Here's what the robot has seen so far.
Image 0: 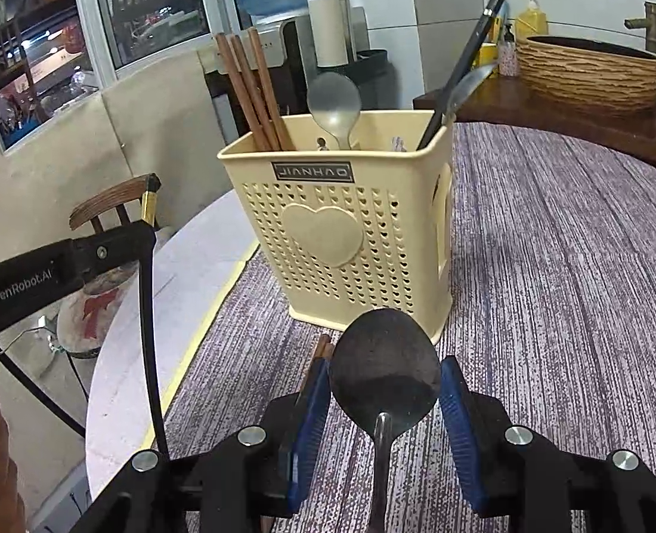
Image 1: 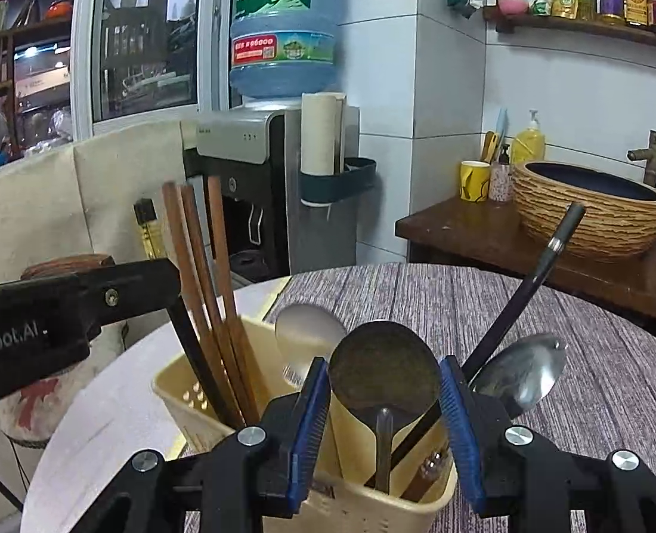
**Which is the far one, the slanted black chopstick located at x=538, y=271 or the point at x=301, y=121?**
The point at x=301, y=121

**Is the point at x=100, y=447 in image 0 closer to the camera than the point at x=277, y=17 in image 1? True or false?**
True

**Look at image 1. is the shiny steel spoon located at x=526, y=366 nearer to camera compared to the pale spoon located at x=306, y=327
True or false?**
True

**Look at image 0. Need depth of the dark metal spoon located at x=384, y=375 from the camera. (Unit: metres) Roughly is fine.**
~0.11 m

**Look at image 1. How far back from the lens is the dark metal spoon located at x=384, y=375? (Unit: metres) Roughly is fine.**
~0.12 m

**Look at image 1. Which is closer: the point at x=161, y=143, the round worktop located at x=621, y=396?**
The round worktop located at x=621, y=396

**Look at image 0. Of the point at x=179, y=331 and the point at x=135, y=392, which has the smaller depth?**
The point at x=135, y=392

